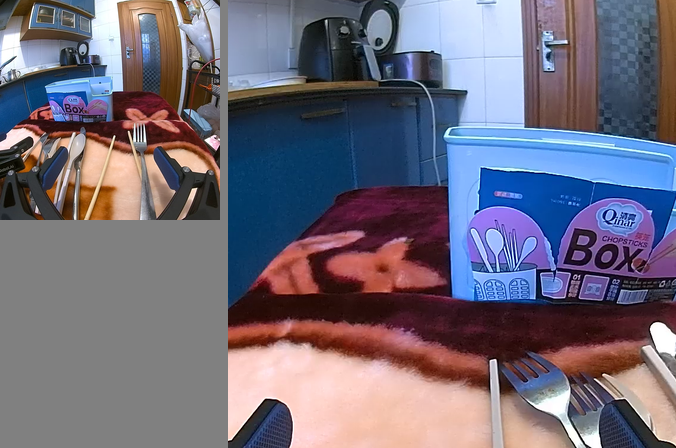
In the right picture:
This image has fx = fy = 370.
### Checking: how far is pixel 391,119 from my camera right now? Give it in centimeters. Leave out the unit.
109.4

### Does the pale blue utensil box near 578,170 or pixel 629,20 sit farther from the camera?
pixel 629,20

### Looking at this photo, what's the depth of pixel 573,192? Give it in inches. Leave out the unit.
7.9

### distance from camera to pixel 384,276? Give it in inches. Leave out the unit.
12.0

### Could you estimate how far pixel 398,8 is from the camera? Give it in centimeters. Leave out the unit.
151.9

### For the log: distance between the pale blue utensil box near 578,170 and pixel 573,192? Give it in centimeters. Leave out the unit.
1.9

